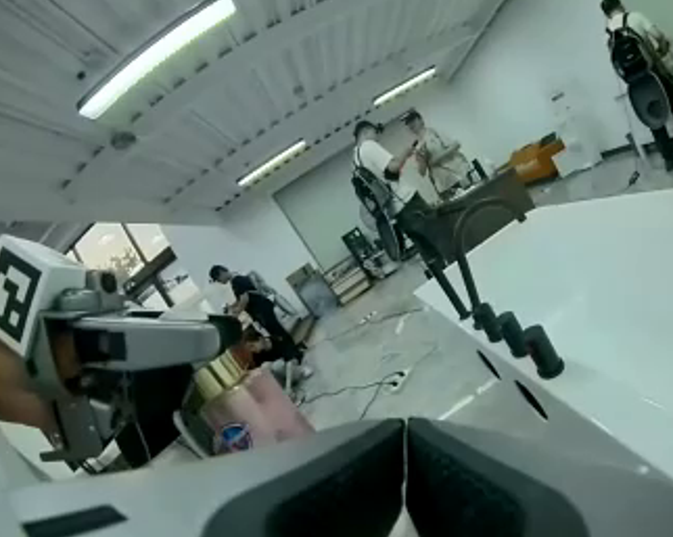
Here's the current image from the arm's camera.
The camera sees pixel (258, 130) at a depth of 439 centimetres.
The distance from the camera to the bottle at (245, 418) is 21 centimetres.
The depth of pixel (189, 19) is 160 centimetres.
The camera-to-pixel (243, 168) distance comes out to 491 centimetres.
